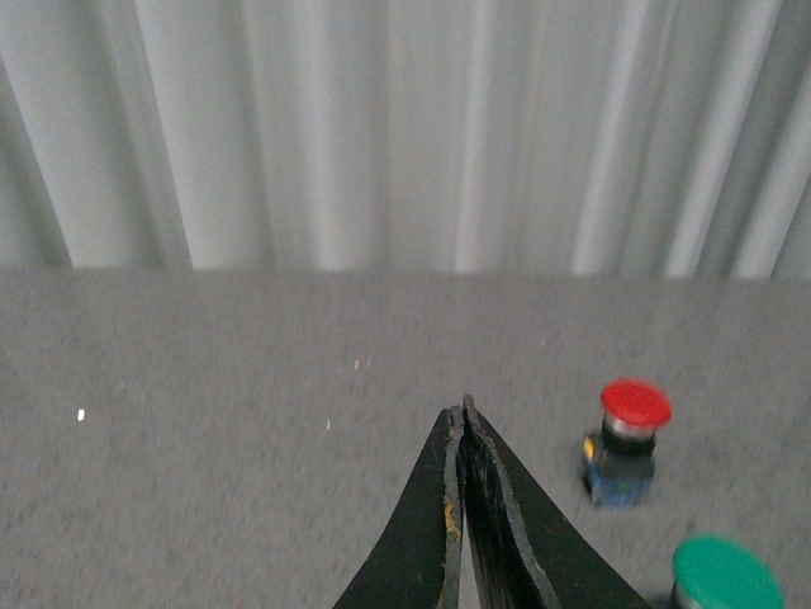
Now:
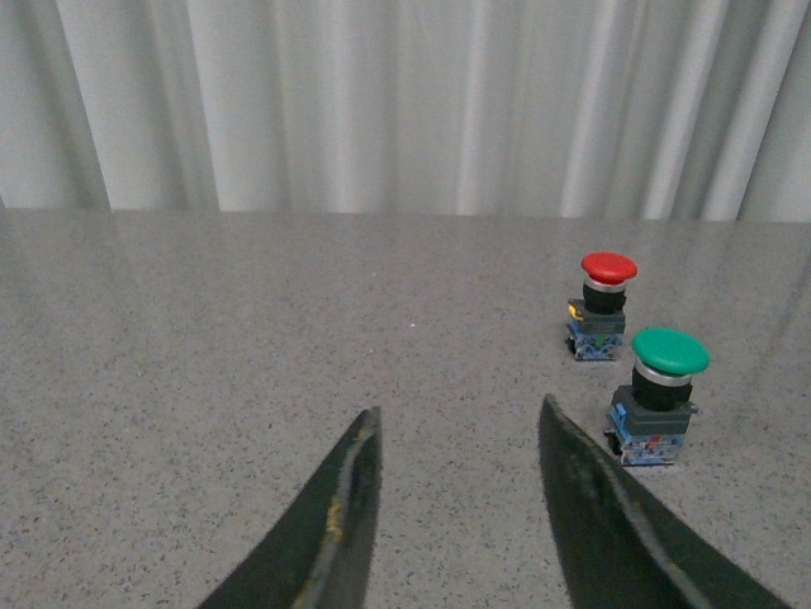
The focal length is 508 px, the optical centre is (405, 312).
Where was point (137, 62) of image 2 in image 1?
[95, 111]
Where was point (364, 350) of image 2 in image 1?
[336, 491]
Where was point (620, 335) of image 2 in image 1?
[648, 482]
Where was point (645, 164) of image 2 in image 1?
[667, 217]
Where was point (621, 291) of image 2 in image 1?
[651, 436]
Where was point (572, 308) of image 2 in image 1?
[589, 445]
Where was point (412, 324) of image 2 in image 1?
[396, 445]
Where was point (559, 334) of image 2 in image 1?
[571, 462]
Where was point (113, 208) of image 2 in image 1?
[75, 267]
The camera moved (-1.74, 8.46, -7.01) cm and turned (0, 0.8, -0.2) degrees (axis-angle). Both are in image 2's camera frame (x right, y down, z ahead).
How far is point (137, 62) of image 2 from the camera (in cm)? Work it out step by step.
In image 1: (95, 111)
Lens distortion: small
Without the rotation = (95, 111) rotated by (0, -0.8, 0.2) degrees = (86, 108)
Shift in x = 86 - 137 = -51 px
Pixels from centre = 86 - 405 = -319 px
Depth = (focal length · move right - pixels from centre · move ahead) / shift = (508 · (-1.74) - (-319) · (-7.01)) / (-51) = (-883.92 - 2236.19) / (-51) = -3120.11 / (-51) = 61.2 cm
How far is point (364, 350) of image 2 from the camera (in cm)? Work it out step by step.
In image 1: (336, 491)
Lens distortion: small
Without the rotation = (336, 491) rotated by (0, -0.8, 0.2) degrees = (328, 491)
Shift in y = 491 - 350 = 141 px
Pixels from centre = 491 - 312 = 179 px
Depth = (focal length · move down - pixels from centre · move ahead) / shift = (508 · 8.46 - 179 · (-7.01)) / 141 = (4297.68 - (-1254.79)) / 141 = 5552.47 / 141 = 39.4 cm
